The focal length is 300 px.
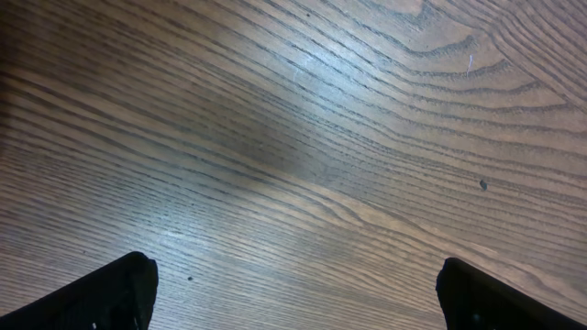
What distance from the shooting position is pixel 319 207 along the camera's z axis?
0.202 m

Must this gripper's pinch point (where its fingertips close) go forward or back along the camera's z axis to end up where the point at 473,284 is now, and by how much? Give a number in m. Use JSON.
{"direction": "back", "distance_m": 0.017}

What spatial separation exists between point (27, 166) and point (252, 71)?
135 mm

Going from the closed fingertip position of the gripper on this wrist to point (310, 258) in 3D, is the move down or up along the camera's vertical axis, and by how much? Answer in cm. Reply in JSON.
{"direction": "down", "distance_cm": 3.3}

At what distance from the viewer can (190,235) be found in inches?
7.60

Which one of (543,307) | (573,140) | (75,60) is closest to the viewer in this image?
(543,307)

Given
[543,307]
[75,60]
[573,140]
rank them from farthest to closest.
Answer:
[573,140]
[75,60]
[543,307]

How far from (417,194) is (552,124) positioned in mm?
108

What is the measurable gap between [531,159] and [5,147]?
0.334 meters

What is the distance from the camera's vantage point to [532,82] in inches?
7.68

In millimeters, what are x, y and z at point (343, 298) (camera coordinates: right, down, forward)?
(38, 105, 234)

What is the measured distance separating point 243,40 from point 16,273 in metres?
0.199

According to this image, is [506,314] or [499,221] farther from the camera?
[499,221]

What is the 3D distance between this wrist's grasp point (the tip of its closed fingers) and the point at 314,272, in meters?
0.134

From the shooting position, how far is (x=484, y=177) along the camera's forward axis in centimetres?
21.5

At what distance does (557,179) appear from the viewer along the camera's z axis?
0.228 m

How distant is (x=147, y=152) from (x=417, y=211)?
18.5 centimetres

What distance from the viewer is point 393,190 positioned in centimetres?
20.6

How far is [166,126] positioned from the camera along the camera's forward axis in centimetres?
16.7

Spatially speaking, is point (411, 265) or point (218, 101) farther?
point (411, 265)

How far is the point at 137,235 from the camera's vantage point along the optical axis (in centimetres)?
18.7

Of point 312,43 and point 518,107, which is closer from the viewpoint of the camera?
point 312,43

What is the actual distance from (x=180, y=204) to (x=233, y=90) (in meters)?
0.078

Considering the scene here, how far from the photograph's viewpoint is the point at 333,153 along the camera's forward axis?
0.189m

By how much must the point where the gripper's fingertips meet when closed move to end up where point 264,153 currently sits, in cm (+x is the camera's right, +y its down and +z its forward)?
(-1.8, -4.1, 8.7)

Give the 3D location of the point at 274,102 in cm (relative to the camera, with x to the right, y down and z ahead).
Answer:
(-1.2, -3.7, 17.2)

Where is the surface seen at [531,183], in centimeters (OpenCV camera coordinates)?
(18.1, 1.4, 22.5)
